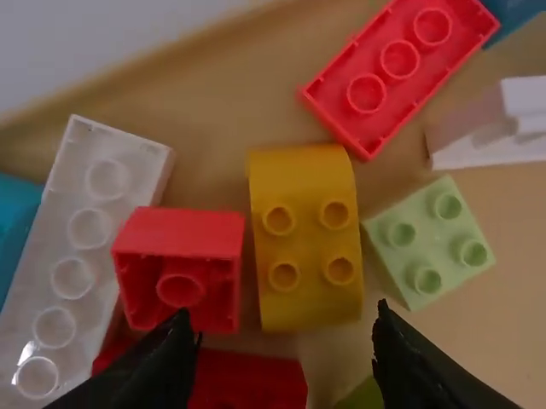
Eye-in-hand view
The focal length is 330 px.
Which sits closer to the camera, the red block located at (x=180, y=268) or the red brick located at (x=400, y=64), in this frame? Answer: The red block
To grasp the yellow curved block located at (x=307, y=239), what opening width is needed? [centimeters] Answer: Approximately 3.1 centimeters
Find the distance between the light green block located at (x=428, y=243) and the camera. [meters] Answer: Approximately 0.101 meters
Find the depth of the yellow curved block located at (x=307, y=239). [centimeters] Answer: Approximately 9.8 centimeters
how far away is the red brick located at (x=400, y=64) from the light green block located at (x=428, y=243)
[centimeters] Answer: Approximately 6.1 centimeters
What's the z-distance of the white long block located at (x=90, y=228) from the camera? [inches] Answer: Approximately 4.1 inches
